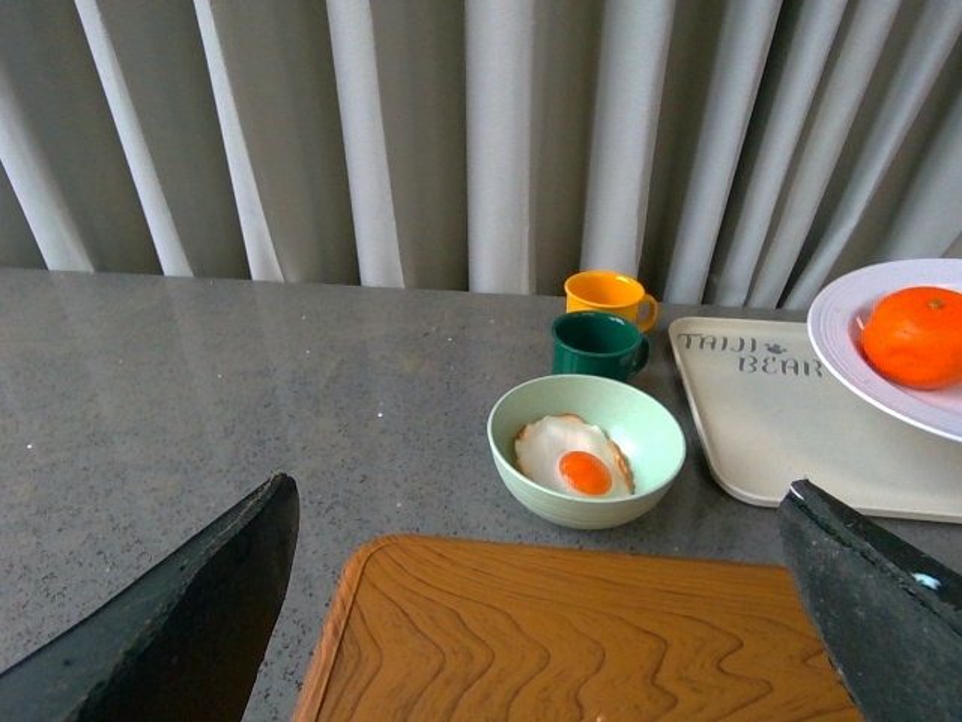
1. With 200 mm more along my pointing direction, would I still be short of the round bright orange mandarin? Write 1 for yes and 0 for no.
1
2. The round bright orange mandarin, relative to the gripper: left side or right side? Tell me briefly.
Right!
